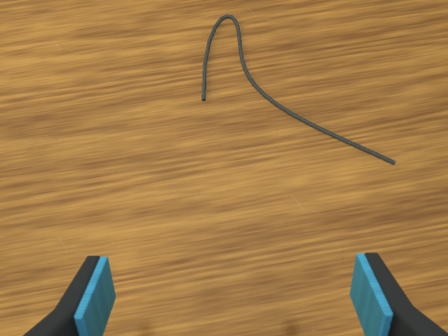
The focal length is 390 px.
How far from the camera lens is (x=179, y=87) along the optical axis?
0.312 metres

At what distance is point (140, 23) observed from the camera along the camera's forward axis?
333 mm

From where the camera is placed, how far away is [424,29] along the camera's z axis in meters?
0.325

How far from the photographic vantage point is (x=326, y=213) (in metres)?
0.276

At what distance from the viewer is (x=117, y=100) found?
1.017ft

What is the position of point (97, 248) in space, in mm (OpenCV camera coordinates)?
(-89, 57, 272)

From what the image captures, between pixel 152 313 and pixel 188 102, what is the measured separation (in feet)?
0.521

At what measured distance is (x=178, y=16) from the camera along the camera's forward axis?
1.099ft

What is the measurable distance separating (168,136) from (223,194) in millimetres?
63

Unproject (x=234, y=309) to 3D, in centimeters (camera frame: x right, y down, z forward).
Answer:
(0.7, 9.4, 25.7)

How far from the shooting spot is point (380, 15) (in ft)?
1.083

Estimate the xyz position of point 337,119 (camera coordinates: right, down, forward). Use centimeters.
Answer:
(8.8, -3.7, 30.0)

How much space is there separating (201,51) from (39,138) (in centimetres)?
14.7

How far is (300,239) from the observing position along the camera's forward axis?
0.271 m

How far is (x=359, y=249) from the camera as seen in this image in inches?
10.54

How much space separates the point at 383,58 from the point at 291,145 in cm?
10.9

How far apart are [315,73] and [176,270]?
0.189 metres
